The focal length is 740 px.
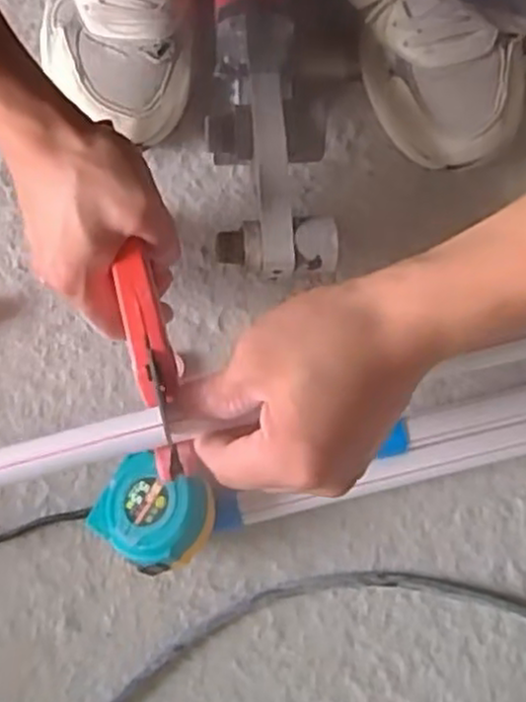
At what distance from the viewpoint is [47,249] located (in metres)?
0.398

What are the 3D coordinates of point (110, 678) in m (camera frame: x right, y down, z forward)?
(-0.095, 0.195, 0.473)

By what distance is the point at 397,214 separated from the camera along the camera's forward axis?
1.776 ft

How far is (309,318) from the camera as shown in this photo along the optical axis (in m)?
0.335

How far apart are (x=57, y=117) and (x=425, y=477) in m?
0.322

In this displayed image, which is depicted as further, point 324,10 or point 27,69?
point 324,10

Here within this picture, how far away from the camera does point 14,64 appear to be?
0.365 meters

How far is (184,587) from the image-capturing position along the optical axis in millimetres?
485

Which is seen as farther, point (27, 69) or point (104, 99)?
point (104, 99)

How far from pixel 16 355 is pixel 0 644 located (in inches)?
6.97

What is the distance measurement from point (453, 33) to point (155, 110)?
8.24 inches

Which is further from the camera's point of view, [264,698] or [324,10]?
[324,10]

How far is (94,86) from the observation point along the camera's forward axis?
48.2 centimetres

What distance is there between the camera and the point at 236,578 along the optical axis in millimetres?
489

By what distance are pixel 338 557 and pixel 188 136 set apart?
12.06 inches

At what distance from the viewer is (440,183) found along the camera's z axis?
1.783ft

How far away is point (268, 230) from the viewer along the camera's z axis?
431 millimetres

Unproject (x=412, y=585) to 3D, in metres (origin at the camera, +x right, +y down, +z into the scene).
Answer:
(0.091, 0.143, 0.494)

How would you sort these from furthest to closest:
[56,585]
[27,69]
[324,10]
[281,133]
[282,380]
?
[324,10] > [56,585] > [281,133] > [27,69] > [282,380]

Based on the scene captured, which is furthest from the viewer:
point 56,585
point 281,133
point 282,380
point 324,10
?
point 324,10

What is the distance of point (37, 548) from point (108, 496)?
0.067m

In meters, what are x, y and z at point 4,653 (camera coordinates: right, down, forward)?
(-0.160, 0.182, 0.471)

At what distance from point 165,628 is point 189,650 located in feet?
0.065
